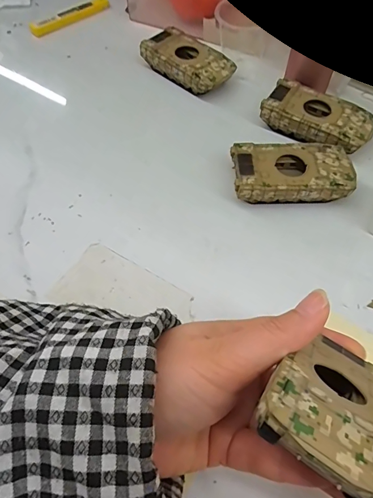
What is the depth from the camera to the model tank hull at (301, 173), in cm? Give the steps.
Edges: (235, 173), (356, 173)
Real size across the view ~ 10.0 cm
Size in pixels = 356 - 235 = 121 px
Focal length ~ 370 px
Depth = focal length * real size / size in pixels = 370 * 10.0 / 121 = 30.6 cm
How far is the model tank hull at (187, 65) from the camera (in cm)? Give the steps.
Edges: (144, 39), (220, 85)
Real size across the view ~ 9.2 cm
Size in pixels = sqrt((220 - 144)**2 + (85 - 39)**2) = 89 px
Depth = focal length * real size / size in pixels = 370 * 9.2 / 89 = 38.2 cm
